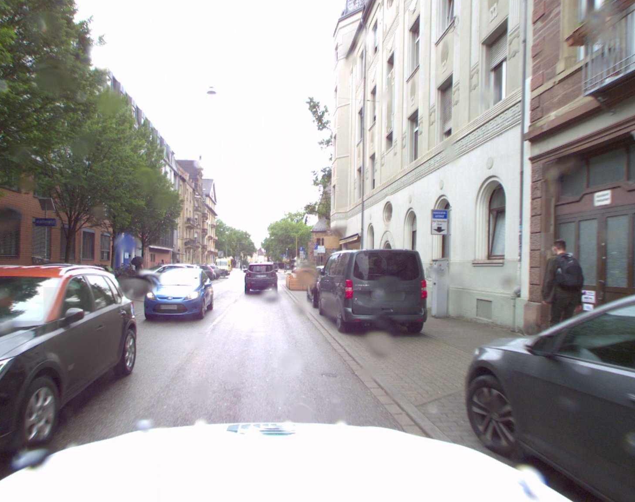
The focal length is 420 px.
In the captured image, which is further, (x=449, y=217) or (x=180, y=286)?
(x=449, y=217)

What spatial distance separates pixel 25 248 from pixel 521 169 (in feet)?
83.1

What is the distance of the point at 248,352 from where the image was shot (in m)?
7.25

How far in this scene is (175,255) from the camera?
6543cm

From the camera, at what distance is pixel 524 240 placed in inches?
388

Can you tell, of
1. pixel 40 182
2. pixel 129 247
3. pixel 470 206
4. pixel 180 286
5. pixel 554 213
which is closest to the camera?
pixel 554 213

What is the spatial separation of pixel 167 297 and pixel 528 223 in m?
8.85

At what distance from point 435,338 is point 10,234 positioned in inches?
1138

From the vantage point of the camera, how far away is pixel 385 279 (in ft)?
30.6

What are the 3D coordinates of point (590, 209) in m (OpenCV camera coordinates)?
(4.73, -0.70, 8.39)

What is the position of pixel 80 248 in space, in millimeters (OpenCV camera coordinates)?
(-18457, -193, 30199)

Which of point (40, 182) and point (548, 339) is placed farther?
point (40, 182)

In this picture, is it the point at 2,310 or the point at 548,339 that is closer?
the point at 548,339

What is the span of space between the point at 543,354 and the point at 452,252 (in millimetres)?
10833

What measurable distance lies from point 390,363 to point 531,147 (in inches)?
236

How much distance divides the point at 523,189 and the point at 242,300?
11514mm

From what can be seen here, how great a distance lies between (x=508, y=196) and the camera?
10782 mm

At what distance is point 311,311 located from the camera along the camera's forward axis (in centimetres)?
1367

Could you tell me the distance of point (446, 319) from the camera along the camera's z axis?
12362 mm

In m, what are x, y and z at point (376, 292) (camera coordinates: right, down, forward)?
(1.15, 0.89, 9.32)

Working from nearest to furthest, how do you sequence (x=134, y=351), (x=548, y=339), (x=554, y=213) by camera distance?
(x=548, y=339), (x=134, y=351), (x=554, y=213)

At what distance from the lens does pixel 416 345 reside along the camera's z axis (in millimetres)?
8127

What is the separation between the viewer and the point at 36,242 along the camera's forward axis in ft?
79.1
